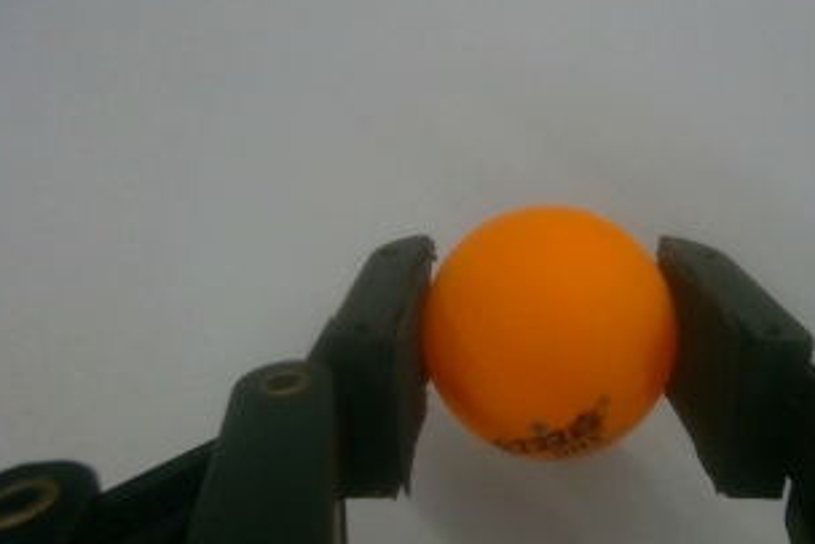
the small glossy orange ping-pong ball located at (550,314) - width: 3.4 cm
